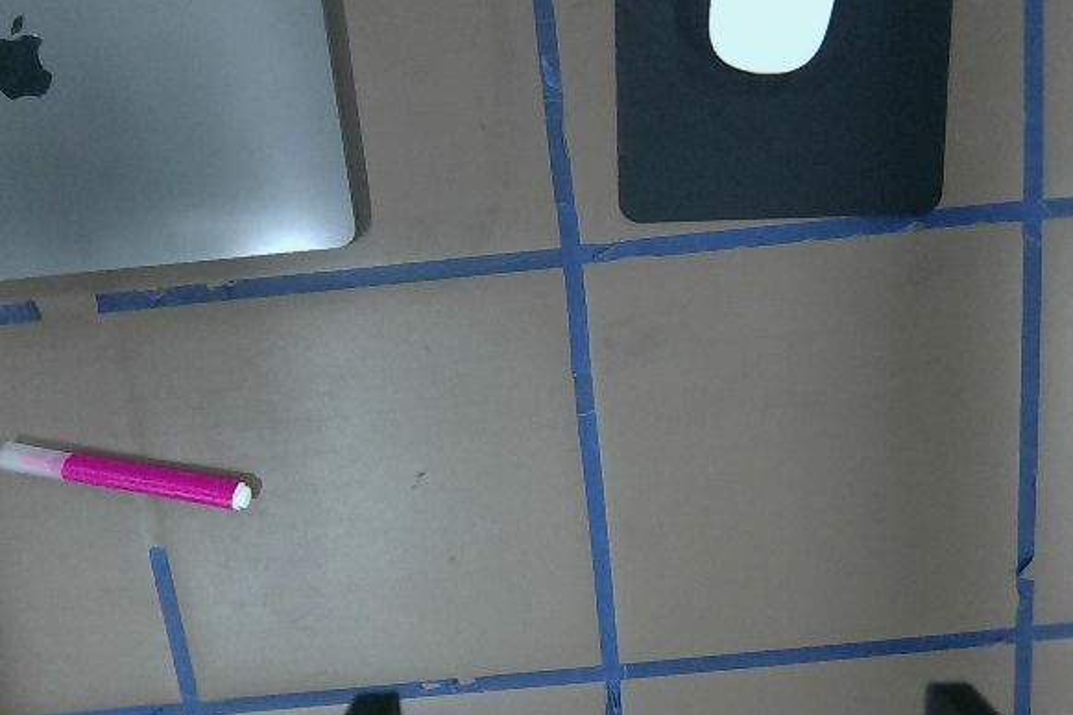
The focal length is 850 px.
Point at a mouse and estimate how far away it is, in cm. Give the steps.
Position in the image: (776, 10)
Edge pixels: (710, 14), (831, 14)
Span in pixels = 831 − 710 = 121 px
Real span ≈ 5.9 cm
Distance = focal length × real span / span in pixels = 850 × 5.9 / 121 = 41.4 cm
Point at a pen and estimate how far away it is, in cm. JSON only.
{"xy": [130, 477], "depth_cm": 46.0}
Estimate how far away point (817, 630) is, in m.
0.49
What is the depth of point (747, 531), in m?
0.48
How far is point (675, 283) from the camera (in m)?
0.45
